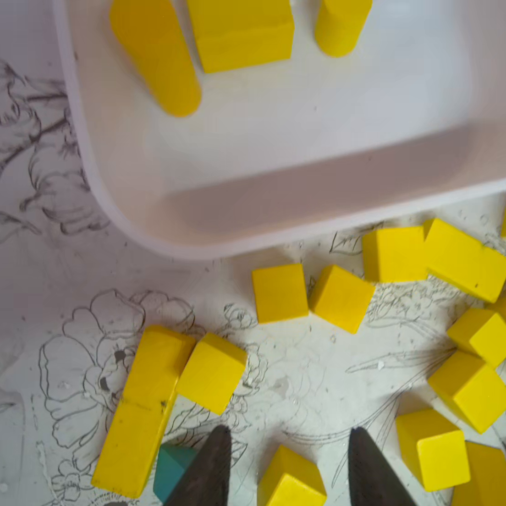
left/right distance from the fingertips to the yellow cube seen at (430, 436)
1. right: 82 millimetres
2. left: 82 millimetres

1

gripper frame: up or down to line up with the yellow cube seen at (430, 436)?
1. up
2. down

2

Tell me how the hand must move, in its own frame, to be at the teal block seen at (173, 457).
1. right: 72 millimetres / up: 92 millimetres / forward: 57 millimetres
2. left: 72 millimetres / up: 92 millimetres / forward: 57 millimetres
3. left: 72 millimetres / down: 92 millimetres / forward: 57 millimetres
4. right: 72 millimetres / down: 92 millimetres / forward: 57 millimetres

3

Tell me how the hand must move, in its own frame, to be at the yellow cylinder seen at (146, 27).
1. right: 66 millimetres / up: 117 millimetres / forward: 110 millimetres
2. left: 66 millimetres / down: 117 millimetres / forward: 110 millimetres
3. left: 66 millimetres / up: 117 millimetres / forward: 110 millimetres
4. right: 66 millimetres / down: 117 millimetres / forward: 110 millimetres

3

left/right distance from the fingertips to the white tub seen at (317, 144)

Right: 17 millimetres

